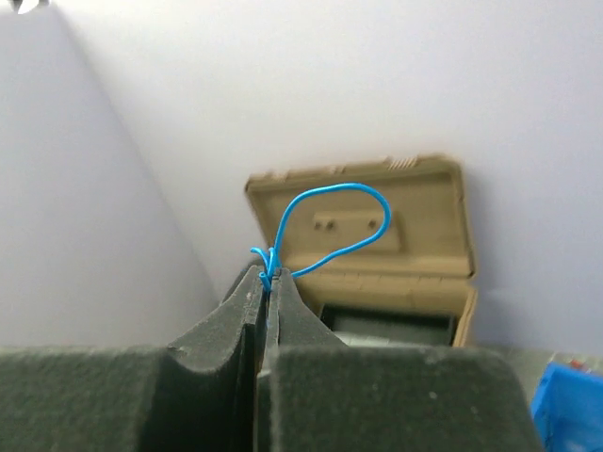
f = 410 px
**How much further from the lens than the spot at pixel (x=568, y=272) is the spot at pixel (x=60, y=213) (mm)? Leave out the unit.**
127

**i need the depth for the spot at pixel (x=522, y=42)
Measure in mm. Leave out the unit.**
541

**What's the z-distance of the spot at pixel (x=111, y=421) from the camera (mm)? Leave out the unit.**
29

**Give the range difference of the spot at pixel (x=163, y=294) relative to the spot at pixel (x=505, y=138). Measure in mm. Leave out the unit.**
410

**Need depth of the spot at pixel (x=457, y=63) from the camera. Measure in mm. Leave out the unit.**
587

